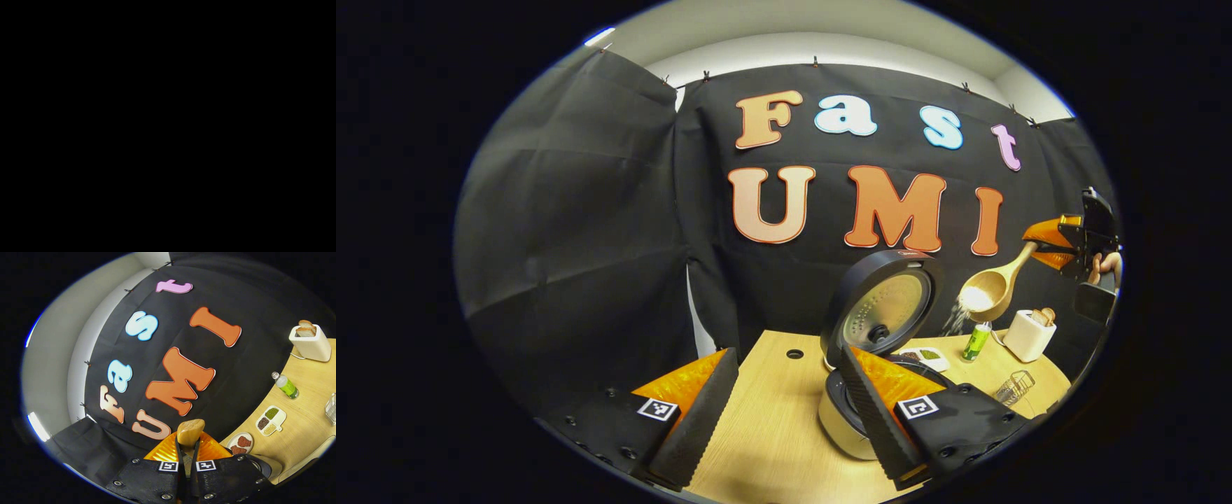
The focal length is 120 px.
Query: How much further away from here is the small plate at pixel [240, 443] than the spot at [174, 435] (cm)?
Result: 32.1 cm
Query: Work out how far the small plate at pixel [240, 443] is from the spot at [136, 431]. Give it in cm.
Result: 81.5 cm
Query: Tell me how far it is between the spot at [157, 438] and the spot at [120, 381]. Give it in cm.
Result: 58.6 cm
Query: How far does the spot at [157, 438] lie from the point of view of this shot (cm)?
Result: 80.6 cm
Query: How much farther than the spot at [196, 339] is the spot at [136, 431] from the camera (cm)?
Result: 28.2 cm
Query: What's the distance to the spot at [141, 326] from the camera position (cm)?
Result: 63.4 cm
